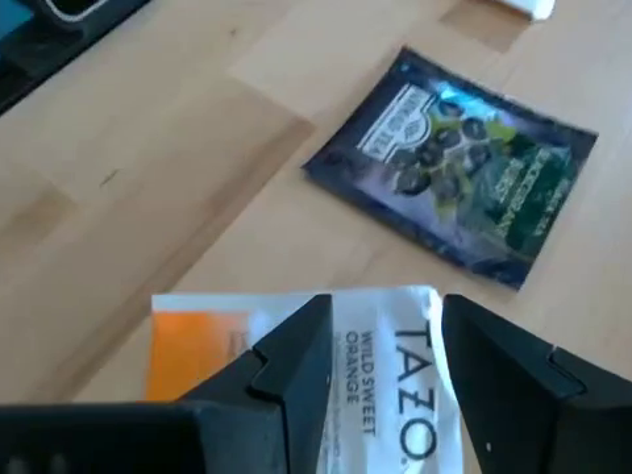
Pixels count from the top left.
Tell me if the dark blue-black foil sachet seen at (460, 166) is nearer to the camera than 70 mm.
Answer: nope
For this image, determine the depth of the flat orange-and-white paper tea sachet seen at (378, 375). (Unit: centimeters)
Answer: 11.0 cm
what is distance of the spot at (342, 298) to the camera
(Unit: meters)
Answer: 0.120 m
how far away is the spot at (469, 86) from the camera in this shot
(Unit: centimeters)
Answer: 15.0 cm
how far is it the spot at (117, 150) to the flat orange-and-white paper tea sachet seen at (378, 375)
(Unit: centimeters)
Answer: 11.3 cm
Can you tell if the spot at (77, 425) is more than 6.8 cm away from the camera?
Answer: nope
